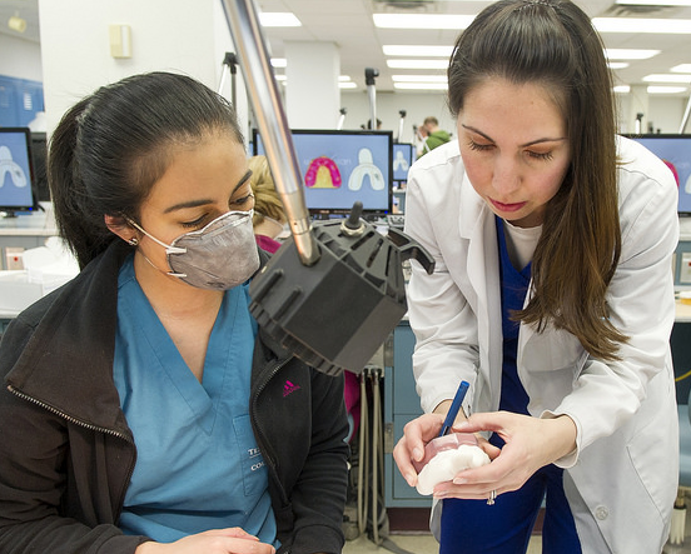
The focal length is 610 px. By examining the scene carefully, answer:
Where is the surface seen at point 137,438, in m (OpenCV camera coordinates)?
(-0.30, 0.24, 0.89)

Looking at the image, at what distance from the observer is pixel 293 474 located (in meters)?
1.03

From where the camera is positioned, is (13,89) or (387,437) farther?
(13,89)

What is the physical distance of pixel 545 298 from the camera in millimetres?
965

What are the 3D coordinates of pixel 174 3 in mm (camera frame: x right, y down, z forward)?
(-842, -1352, 3068)

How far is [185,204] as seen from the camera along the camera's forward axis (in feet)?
2.92

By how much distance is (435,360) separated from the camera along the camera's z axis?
1108mm

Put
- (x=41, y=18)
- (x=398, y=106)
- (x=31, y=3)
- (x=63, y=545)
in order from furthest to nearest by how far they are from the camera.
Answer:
(x=398, y=106)
(x=31, y=3)
(x=41, y=18)
(x=63, y=545)

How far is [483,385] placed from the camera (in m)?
1.15

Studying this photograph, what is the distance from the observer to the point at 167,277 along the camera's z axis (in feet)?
3.27

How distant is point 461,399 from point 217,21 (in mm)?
2805

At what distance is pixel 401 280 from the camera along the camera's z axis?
18.4 inches

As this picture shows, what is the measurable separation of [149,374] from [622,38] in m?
8.75

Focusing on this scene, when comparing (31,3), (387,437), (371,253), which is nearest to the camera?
(371,253)

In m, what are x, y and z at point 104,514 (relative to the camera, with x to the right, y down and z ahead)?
(-0.35, 0.34, 0.89)

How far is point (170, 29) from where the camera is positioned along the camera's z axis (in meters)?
3.10

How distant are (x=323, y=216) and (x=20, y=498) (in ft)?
7.07

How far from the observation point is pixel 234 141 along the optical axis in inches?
36.8

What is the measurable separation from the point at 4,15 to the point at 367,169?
6896 millimetres

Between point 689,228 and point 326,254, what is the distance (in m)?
3.01

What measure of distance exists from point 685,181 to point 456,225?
2.22 meters

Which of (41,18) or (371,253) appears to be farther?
(41,18)

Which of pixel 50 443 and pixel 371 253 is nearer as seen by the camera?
pixel 371 253
